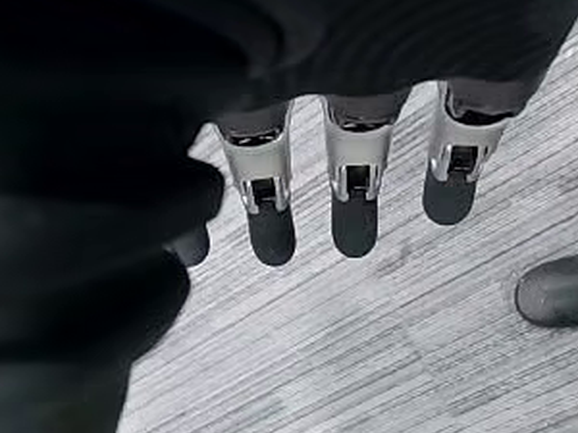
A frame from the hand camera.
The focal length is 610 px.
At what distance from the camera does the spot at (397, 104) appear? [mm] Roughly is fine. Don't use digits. One hundred forty-two millimetres
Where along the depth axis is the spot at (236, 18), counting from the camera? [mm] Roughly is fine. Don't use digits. Sixty-nine millimetres
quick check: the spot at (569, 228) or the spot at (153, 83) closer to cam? The spot at (153, 83)
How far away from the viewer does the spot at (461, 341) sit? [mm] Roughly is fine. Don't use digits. Five hundred seventy-six millimetres
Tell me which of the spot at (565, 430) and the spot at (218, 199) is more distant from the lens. The spot at (565, 430)
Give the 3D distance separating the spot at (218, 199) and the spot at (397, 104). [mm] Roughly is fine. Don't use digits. Seventy-three millimetres
